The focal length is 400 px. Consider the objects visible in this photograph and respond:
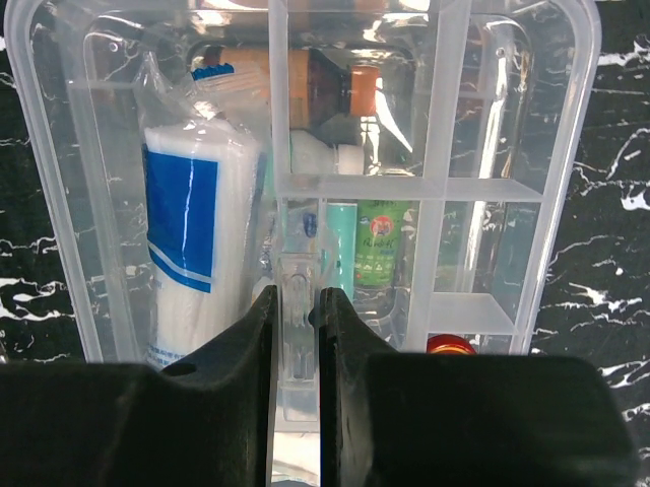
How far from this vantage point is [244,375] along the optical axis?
6.4cm

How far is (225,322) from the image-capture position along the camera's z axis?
129 millimetres

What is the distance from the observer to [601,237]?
300 mm

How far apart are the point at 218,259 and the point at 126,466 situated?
0.093 metres

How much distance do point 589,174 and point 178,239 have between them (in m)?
0.289

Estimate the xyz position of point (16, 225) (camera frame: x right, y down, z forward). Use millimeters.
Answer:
(-228, -16, 292)

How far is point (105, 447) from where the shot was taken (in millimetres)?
29

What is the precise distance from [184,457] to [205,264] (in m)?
0.082

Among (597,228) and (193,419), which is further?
(597,228)

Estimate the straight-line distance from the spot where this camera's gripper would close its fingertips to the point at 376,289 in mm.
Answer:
165

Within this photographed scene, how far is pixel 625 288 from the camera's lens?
1.035 ft

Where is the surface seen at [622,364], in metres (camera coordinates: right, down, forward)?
(0.257, 0.102, 0.342)

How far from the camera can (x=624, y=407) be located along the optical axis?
0.359 meters

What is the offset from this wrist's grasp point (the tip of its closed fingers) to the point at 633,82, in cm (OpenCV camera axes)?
(21.1, -12.5, 11.2)

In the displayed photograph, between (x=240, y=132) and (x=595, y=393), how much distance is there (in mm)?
104

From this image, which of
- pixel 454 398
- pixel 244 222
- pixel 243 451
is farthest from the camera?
pixel 244 222

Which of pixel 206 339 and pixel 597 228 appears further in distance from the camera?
pixel 597 228

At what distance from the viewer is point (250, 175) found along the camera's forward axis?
0.115 meters

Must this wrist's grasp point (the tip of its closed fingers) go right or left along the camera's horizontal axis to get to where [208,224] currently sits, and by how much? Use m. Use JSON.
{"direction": "left", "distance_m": 0.026}

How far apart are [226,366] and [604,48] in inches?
12.05

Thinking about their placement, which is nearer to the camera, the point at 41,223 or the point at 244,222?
the point at 244,222

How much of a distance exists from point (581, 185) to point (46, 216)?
39.0 centimetres

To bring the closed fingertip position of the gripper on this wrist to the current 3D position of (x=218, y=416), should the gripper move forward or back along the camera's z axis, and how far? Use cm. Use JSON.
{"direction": "back", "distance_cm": 9.9}

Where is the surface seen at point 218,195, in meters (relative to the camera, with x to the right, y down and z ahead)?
(-0.030, -0.015, 0.112)

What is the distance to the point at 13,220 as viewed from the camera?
0.291 meters

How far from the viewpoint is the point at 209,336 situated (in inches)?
5.10

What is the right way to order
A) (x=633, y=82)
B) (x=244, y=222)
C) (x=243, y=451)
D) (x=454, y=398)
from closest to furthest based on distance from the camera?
1. (x=454, y=398)
2. (x=243, y=451)
3. (x=244, y=222)
4. (x=633, y=82)
